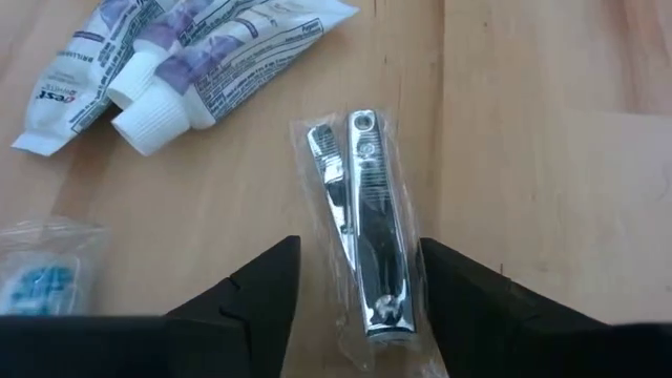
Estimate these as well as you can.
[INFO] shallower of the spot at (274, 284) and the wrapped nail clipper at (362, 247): the spot at (274, 284)
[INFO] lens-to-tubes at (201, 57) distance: 0.11 m
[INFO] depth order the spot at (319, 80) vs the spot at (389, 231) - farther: the spot at (319, 80)
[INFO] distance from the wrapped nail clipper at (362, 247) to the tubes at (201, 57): 0.08 m
